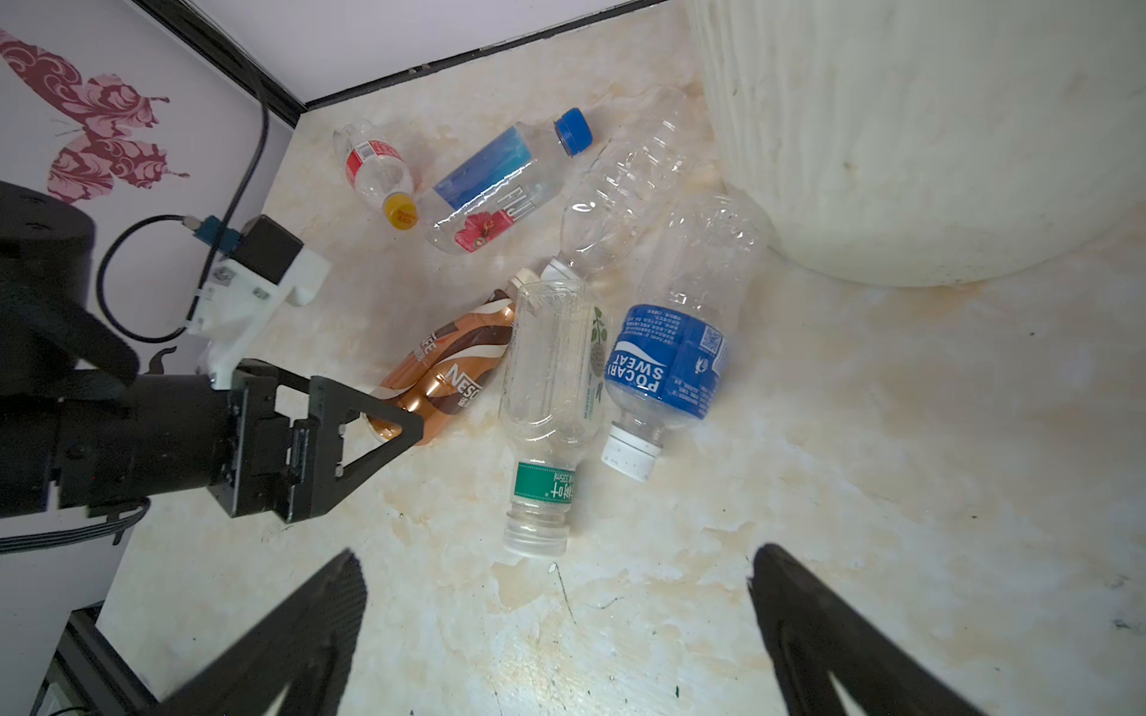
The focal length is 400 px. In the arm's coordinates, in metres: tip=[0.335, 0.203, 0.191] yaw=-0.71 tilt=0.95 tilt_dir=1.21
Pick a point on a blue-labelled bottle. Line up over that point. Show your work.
Blue-labelled bottle: at (670, 349)
Going straight down, the gripper lands at: (687, 546)
Offset right in the image ≈ 0.013 m, after correcting for the viewing angle (in raw pixels, the point is left of the landing spot)
Offset up in the image ≈ 0.094 m
Image right, in the arm's axes = (cos(yaw), sin(yaw)) = (cos(-0.71), sin(-0.71)) = (0.758, -0.652)
Image up, in the arm's axes = (-sin(yaw), cos(yaw)) = (0.652, 0.758)
Move = offset right · image right + offset up · image up = 0.013 · (0.758, -0.652) + 0.094 · (0.652, 0.758) = (0.071, 0.063) m
New position = tip + move = (0.335, 0.203) + (0.071, 0.063) = (0.406, 0.266) m
Length of the move = √(0.071² + 0.063²) = 0.095 m
Lined up before the move (within 0.02 m)? 0.095 ≥ 0.02, so no
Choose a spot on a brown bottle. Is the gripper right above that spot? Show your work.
Brown bottle: at (443, 374)
Going straight down, the gripper lands at: (687, 546)
Offset right in the image ≈ -0.154 m
Offset up in the image ≈ 0.107 m
Image right, in the arm's axes = (cos(yaw), sin(yaw)) = (cos(-0.71), sin(-0.71)) = (0.758, -0.652)
Image up, in the arm's axes = (-sin(yaw), cos(yaw)) = (0.652, 0.758)
Move = offset right · image right + offset up · image up = -0.154 · (0.758, -0.652) + 0.107 · (0.652, 0.758) = (-0.047, 0.182) m
New position = tip + move = (0.335, 0.203) + (-0.047, 0.182) = (0.288, 0.385) m
Length of the move = √((-0.047)² + 0.182²) = 0.188 m
Lined up (within 0.02 m)? 0.188 ≥ 0.02, so no
